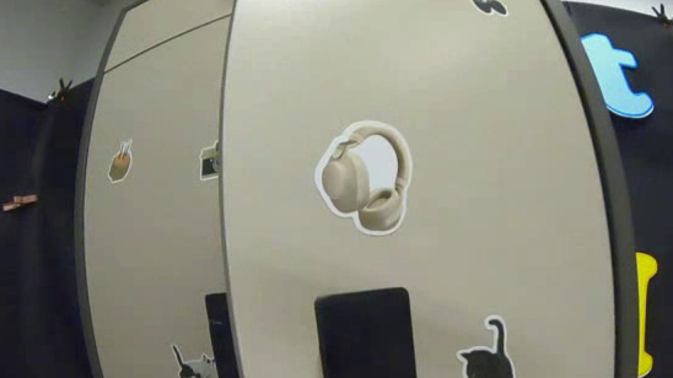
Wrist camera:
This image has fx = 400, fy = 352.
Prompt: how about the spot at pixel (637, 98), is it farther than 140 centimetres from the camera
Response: nope

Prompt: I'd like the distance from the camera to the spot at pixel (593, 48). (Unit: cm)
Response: 76 centimetres

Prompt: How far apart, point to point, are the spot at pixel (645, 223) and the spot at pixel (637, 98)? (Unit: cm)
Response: 34 centimetres

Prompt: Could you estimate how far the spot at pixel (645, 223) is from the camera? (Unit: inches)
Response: 25 inches

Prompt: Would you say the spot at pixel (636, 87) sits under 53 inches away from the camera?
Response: yep

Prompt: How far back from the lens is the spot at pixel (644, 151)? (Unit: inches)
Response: 27 inches

